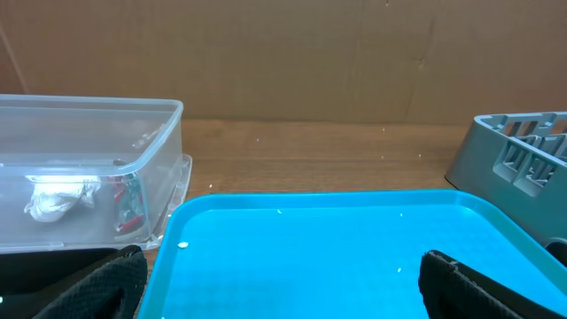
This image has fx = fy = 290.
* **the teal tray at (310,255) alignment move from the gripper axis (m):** right 0.03, then down 0.15
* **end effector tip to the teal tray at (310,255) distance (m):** 0.22
